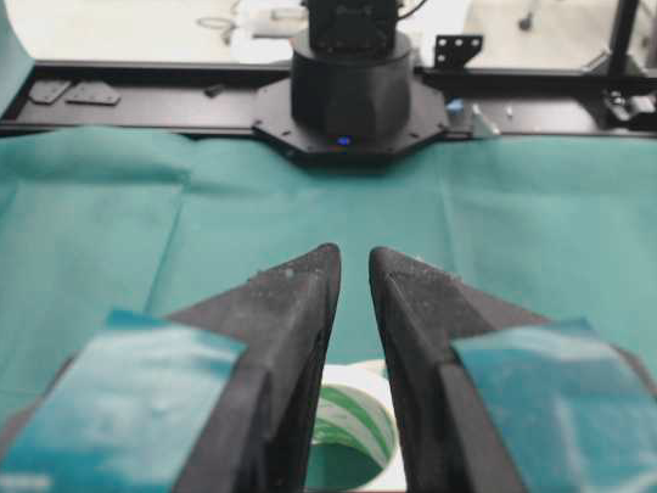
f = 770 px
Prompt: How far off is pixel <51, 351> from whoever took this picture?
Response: 52.3 cm.

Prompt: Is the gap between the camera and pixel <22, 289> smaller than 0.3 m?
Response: Nope.

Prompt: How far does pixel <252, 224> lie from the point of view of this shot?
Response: 65.6 cm.

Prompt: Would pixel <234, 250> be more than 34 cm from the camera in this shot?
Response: Yep.

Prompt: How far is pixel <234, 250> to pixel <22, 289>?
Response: 16.1 cm.

